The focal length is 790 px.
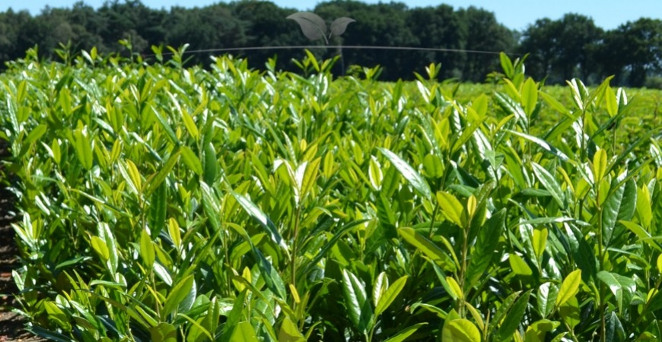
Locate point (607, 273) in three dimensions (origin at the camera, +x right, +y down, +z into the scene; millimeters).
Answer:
(457, 171, 1309)

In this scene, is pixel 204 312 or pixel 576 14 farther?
pixel 576 14

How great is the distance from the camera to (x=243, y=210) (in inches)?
70.0

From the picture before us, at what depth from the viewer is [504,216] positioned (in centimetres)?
136

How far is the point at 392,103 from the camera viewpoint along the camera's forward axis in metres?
3.66

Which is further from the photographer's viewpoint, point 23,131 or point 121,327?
point 23,131

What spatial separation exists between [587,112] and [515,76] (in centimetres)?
51

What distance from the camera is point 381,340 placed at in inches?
59.1

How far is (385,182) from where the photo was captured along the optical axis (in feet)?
6.43

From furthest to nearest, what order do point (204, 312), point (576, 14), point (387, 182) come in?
point (576, 14) → point (387, 182) → point (204, 312)

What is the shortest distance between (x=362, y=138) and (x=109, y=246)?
1624 mm

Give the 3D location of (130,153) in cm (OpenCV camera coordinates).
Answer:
(-64, -5, 251)

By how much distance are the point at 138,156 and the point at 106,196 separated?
1.06 ft

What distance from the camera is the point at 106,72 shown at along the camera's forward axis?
7.24 meters

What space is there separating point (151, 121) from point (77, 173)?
0.51 m

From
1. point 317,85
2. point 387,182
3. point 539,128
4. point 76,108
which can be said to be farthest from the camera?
point 539,128

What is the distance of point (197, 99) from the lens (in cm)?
431

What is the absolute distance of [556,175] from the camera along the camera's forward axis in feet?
6.79

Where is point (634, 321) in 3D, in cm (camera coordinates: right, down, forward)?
(55, 27, 143)

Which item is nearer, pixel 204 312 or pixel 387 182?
pixel 204 312

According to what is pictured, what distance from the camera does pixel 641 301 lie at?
135 cm

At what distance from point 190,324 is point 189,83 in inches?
145

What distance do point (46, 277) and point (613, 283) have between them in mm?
1794
